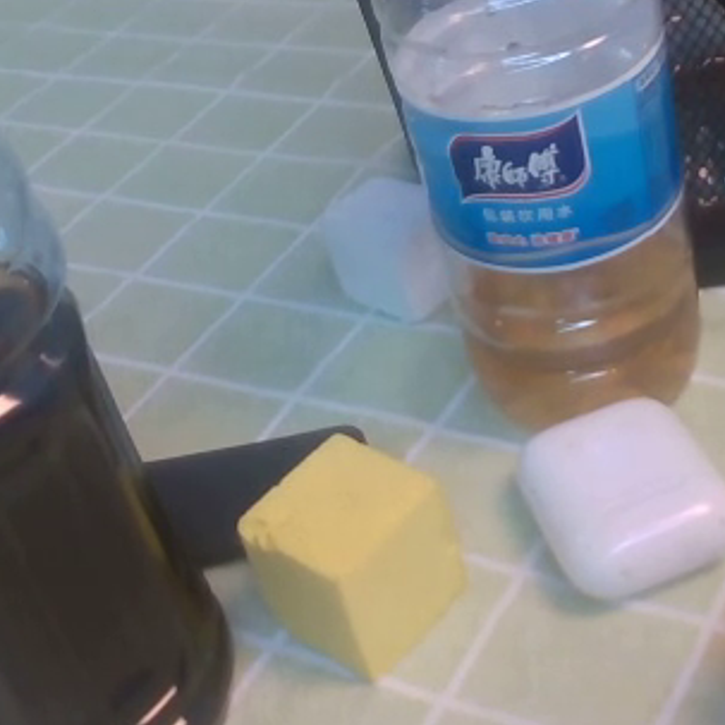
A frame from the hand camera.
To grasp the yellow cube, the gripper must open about 0.057 m.
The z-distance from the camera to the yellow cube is 0.367 m.
